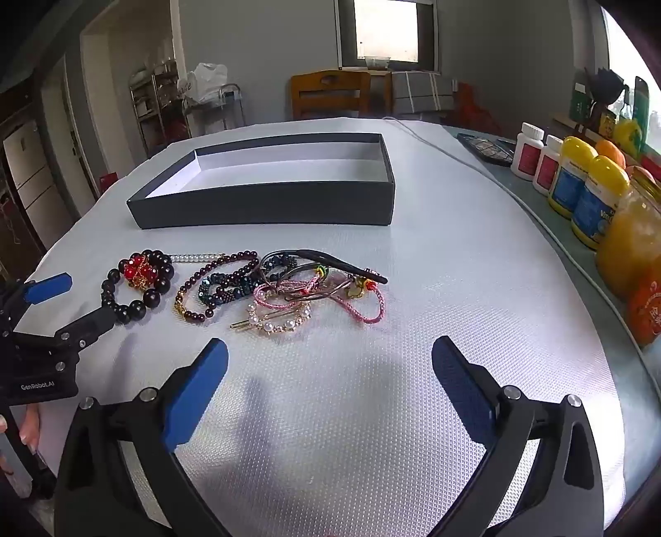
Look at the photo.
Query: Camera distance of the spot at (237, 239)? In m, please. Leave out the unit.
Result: 0.215
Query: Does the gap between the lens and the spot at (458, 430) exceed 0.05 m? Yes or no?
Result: yes
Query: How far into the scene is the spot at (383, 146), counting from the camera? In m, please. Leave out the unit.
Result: 0.267
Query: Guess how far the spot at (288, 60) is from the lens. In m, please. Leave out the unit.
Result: 0.971
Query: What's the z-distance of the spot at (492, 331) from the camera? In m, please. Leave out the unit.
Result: 0.132
